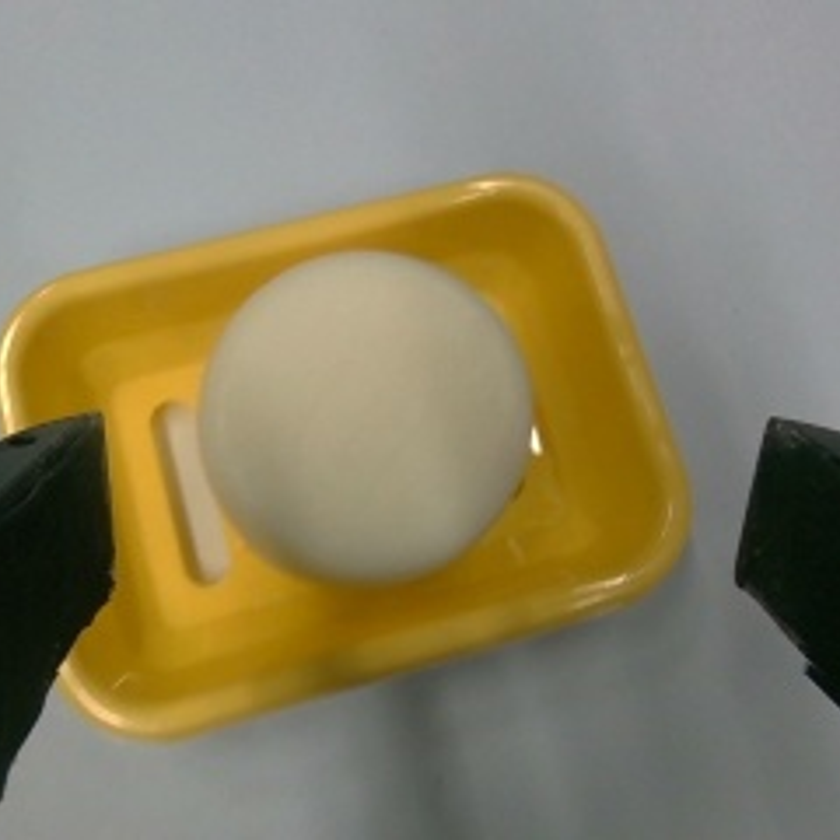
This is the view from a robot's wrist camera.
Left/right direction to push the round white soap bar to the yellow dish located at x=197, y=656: left.
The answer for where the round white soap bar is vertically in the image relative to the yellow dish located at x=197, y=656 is up.
